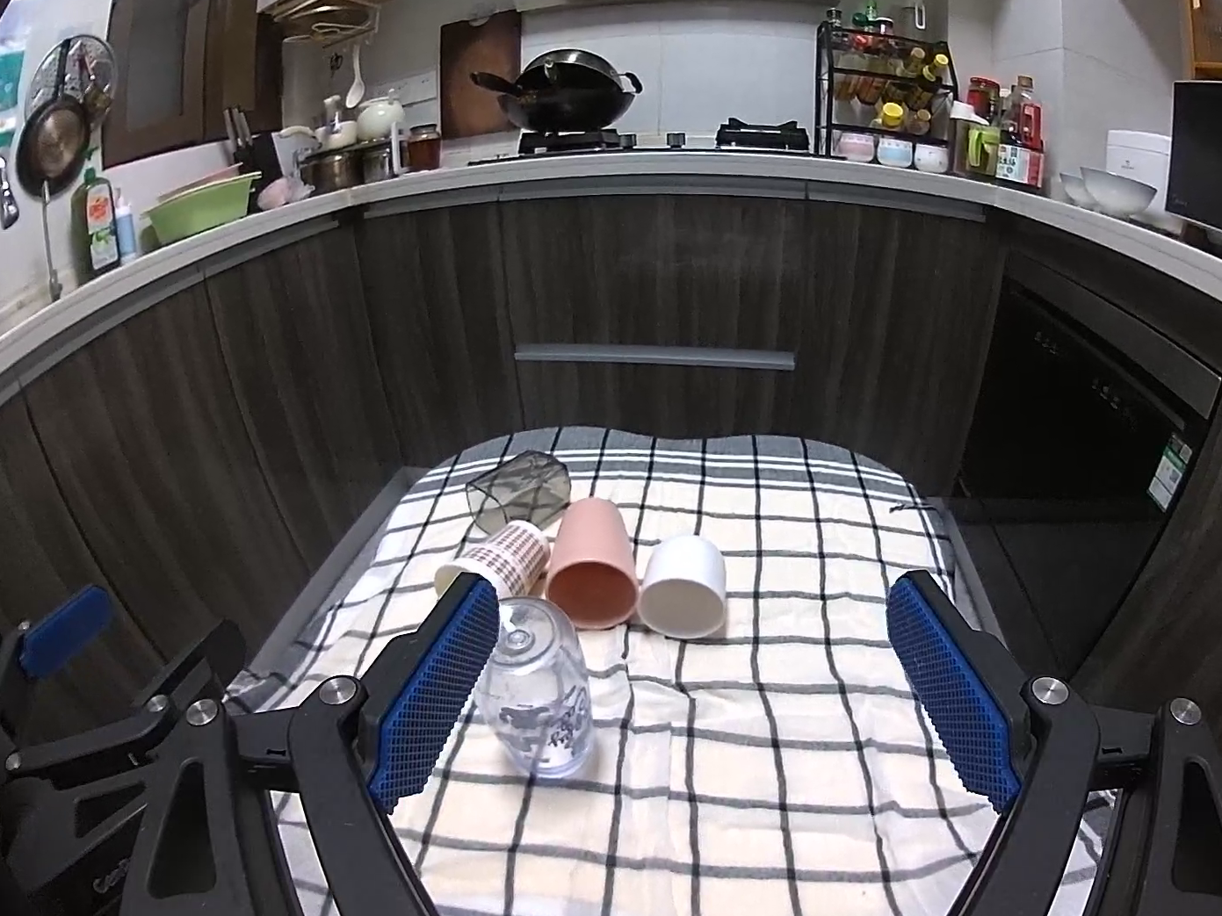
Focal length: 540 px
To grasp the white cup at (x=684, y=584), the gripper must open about 64 mm.
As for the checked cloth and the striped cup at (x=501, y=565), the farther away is the striped cup.
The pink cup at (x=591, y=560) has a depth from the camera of 395 mm.
